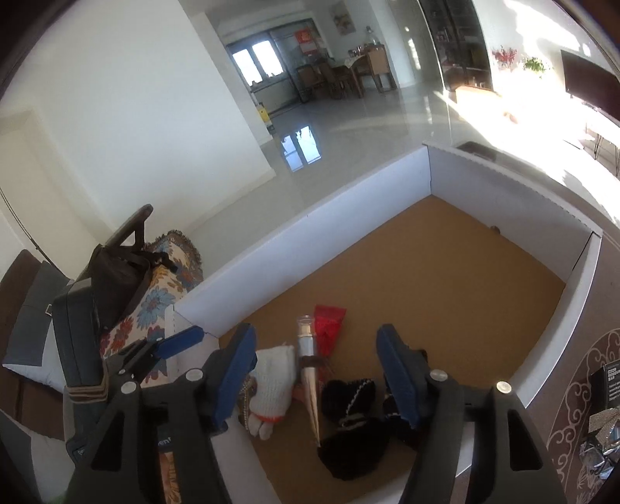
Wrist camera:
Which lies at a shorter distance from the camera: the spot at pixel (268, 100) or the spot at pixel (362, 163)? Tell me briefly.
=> The spot at pixel (362, 163), I think.
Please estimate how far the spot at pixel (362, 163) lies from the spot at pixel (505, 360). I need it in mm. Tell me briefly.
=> About 2080mm apart.
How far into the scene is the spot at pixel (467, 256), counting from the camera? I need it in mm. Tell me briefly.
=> Roughly 270mm.
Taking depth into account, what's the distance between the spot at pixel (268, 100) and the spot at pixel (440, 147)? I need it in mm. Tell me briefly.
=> Approximately 5259mm.
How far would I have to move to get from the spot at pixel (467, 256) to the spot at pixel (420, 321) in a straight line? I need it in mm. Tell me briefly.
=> About 116mm.
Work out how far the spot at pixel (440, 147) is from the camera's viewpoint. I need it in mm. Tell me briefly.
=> That's 286mm.
